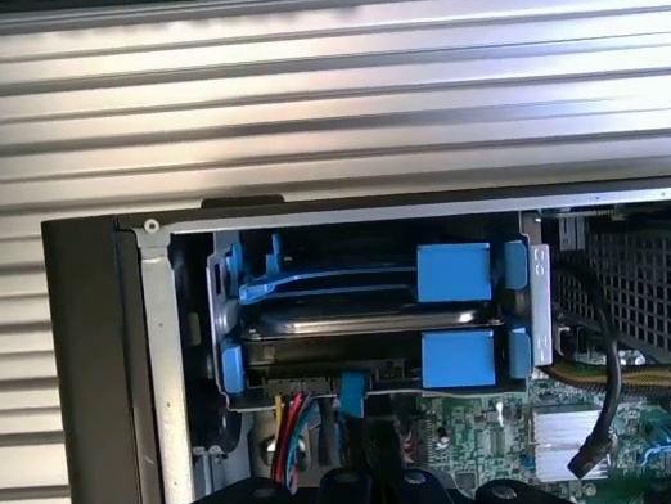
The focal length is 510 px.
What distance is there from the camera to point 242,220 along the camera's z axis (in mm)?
169

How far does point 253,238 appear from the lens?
0.222 meters

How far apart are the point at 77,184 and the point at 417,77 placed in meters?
0.241

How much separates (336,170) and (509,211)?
0.185 metres

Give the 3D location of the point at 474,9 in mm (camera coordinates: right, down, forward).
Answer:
(92, -159, 331)

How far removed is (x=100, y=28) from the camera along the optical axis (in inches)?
13.09

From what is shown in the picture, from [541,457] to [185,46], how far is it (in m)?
0.353

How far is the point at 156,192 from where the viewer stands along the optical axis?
13.45 inches

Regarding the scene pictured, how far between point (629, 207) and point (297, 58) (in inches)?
8.90

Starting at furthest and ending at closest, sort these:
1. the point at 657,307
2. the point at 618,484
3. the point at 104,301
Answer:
the point at 618,484 > the point at 657,307 > the point at 104,301

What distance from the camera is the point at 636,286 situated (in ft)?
0.706

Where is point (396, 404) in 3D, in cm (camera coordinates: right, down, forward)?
(4.0, 9.9, 33.0)

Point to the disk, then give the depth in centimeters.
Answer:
(361,327), 19.1 centimeters

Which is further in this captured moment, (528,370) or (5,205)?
(5,205)

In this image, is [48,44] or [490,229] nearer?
[490,229]

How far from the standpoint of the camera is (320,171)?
1.115 feet

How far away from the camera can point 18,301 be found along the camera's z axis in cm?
34.8

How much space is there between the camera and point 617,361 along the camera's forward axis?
0.759 ft
